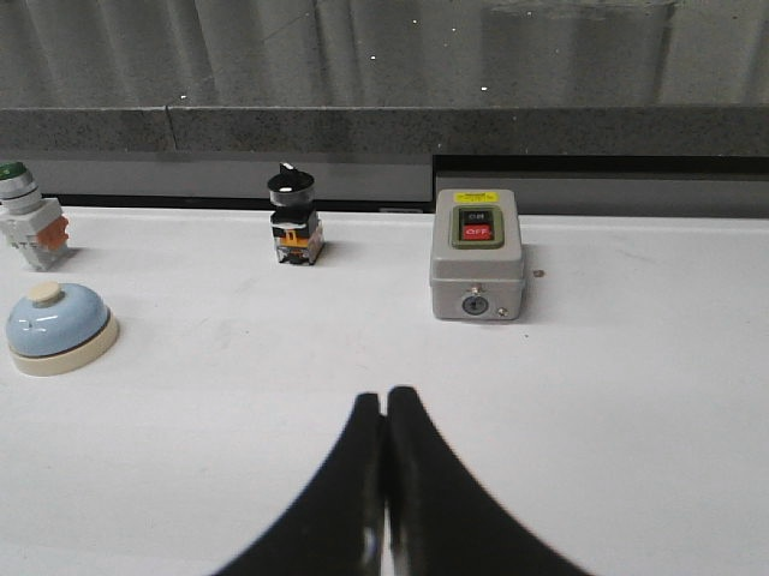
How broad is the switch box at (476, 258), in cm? 5 cm
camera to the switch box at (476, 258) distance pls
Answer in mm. 362 mm
